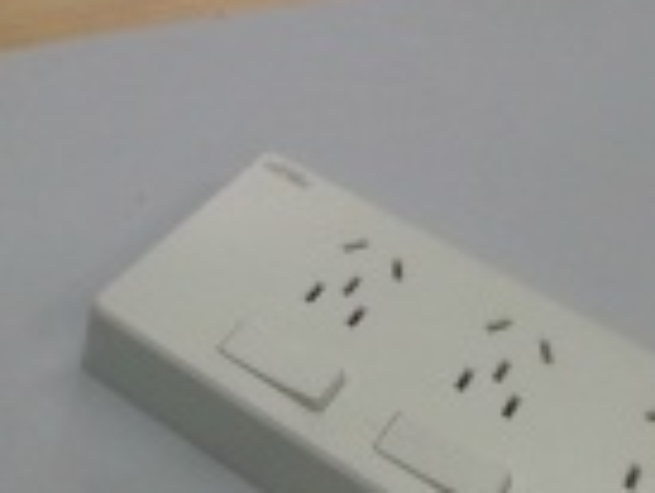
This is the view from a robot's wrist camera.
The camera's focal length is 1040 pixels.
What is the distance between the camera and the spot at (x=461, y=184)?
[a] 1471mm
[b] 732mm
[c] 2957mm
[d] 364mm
[d]
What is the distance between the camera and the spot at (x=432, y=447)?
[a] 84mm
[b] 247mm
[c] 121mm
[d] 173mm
[b]
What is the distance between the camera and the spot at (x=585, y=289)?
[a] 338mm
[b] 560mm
[a]
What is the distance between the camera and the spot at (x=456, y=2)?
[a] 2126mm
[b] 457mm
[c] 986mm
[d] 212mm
[b]
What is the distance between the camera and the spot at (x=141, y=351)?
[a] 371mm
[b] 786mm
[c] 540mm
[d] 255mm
[d]
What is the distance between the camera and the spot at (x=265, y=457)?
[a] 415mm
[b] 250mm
[b]
